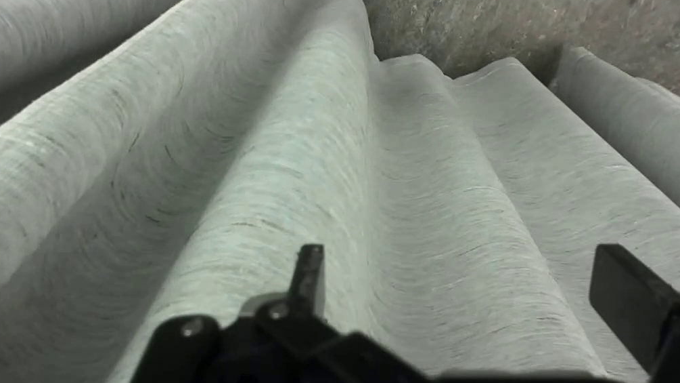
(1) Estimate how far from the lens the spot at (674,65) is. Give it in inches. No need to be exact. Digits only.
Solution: 59
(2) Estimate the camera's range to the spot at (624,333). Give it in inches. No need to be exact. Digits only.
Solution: 5
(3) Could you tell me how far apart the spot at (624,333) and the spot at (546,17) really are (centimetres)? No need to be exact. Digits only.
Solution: 154
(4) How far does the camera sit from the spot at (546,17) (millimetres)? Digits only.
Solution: 1465
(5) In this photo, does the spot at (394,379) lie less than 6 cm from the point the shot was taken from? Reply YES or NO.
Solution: NO
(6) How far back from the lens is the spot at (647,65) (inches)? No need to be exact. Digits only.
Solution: 59
